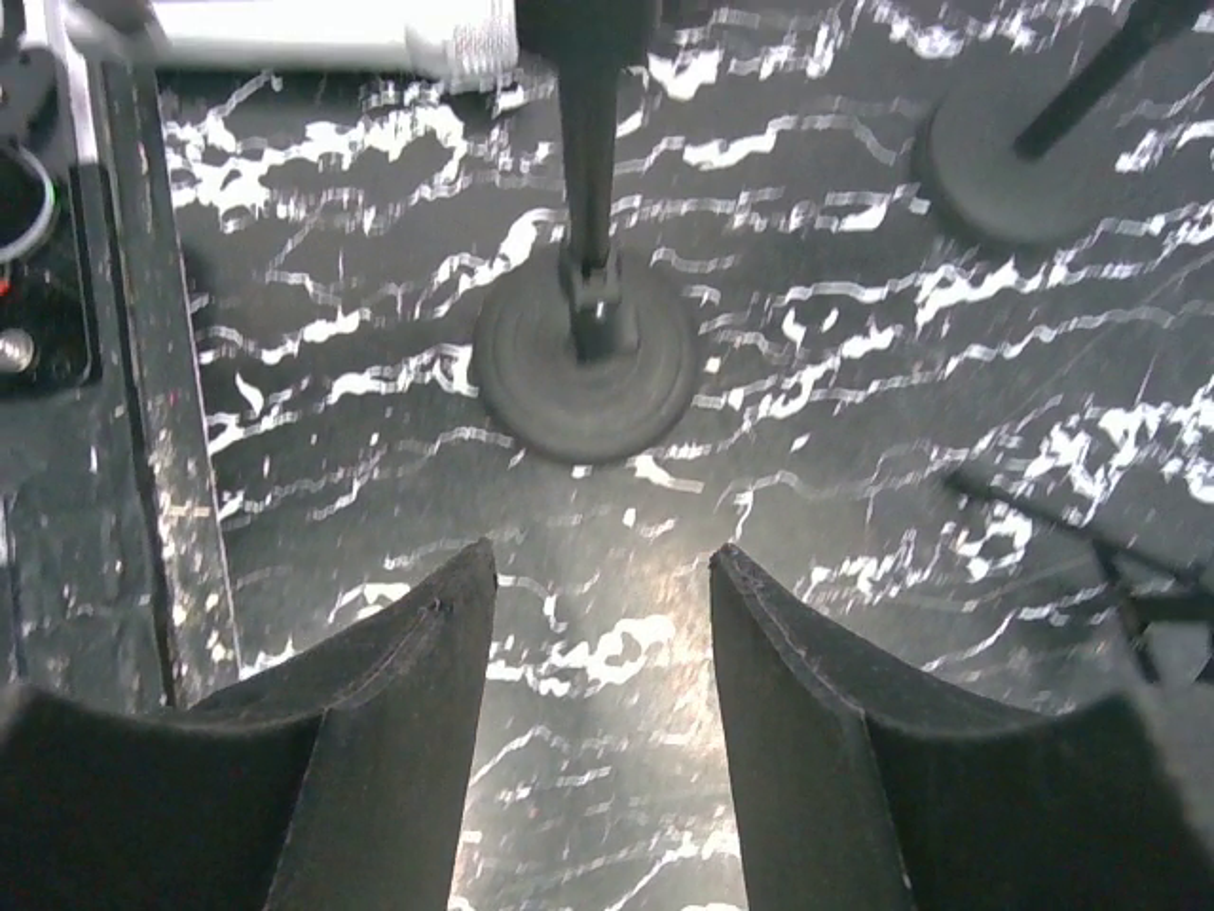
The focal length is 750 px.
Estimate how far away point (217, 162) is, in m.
0.399
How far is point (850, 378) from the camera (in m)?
0.389
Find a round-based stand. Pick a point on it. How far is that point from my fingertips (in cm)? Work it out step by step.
Where the fingertips would meet: at (600, 562), depth ≈ 14.9 cm
Round-based stand: at (596, 412), depth ≈ 37.9 cm
Ahead = object depth − fingertip depth = 37.9 − 14.9 = 23.0 cm
Right of the fingertips ≈ -0.4 cm
Down from the fingertips ≈ -4.5 cm
Total distance = √(ahead² + right² + down²) = √(23.0² + (-0.4)² + (-4.5)²) = 23.4 cm
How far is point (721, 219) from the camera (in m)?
0.404
